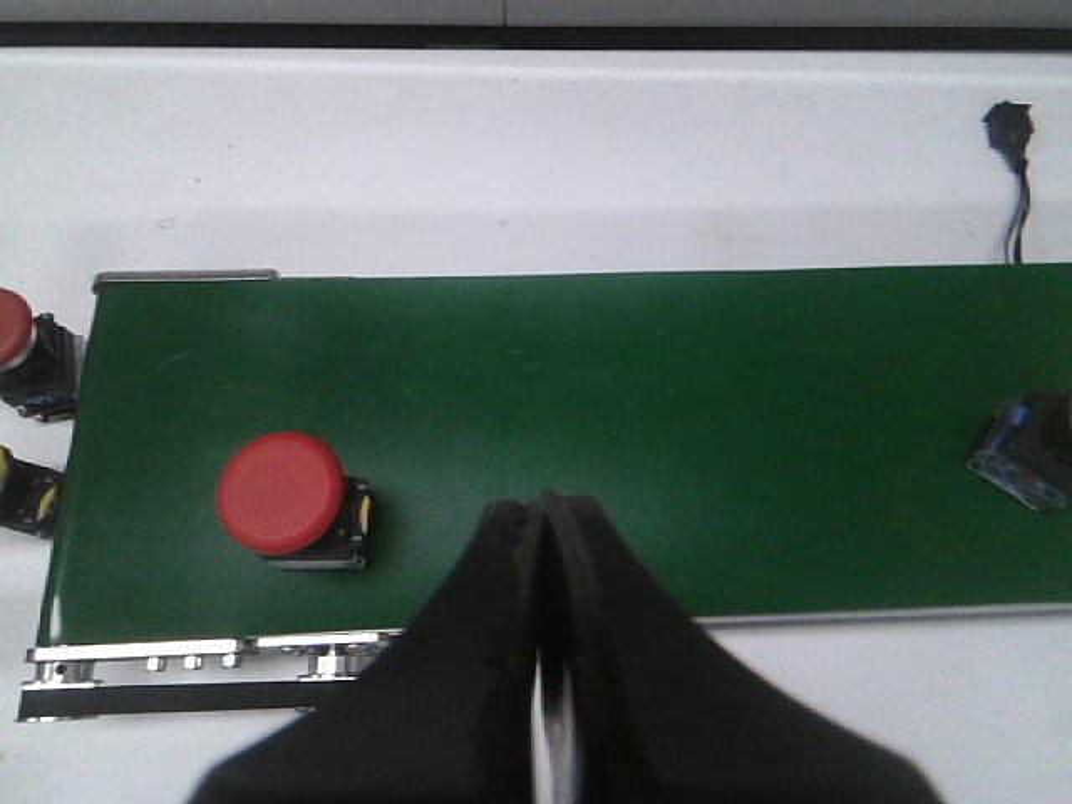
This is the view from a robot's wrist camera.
the glossy red domed button at pixel (x=280, y=484) - width: 4.1 cm.
the glossy red domed button at pixel (x=280, y=484) distance from viewpoint: 27.3 cm.
